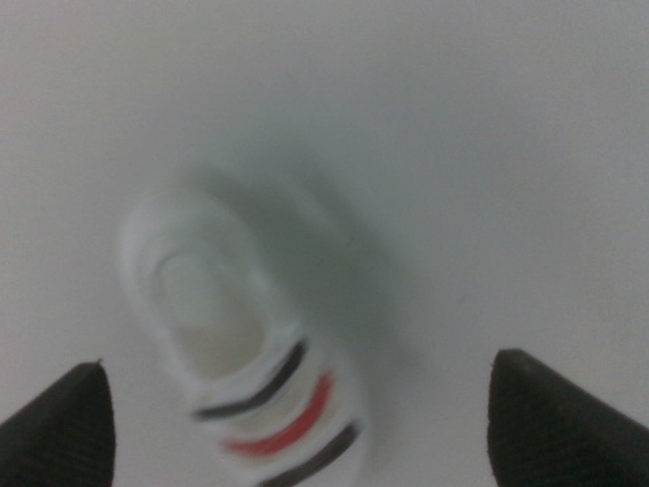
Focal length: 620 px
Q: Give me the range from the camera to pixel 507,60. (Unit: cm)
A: 23.9 centimetres, roughly.
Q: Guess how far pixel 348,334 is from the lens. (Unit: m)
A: Approximately 0.239 metres.
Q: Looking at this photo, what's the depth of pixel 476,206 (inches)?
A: Estimated at 9.6 inches.
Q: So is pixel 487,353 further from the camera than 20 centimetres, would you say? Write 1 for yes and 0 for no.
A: 1
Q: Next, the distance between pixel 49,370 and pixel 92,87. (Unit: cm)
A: ~10.3 centimetres
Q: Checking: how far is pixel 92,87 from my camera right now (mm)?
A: 210 millimetres from the camera.
